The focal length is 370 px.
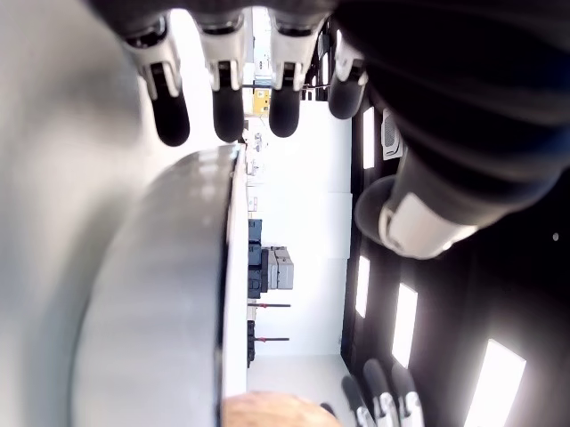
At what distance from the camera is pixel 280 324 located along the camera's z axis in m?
5.192

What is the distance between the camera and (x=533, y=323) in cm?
186.0

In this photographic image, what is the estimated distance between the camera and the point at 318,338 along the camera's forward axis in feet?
17.042

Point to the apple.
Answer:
(266, 411)

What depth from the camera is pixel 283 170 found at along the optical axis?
200.18 inches

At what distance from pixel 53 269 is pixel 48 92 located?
1.35 inches

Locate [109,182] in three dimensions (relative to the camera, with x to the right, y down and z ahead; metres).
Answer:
(-0.047, -0.010, 0.092)

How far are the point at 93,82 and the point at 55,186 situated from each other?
28mm

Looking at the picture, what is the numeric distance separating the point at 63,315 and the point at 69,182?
0.028 meters

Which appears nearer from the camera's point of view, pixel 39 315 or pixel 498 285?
pixel 39 315

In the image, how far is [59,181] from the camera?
6.3 cm

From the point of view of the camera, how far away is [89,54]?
67mm

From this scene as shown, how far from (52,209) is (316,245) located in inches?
196.72

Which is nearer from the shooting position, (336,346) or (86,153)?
(86,153)

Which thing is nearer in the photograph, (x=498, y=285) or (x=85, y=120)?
(x=85, y=120)

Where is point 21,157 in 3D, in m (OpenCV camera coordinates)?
(-0.044, -0.011, 0.048)

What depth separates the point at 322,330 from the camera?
16.930 ft

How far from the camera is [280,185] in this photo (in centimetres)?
512.3
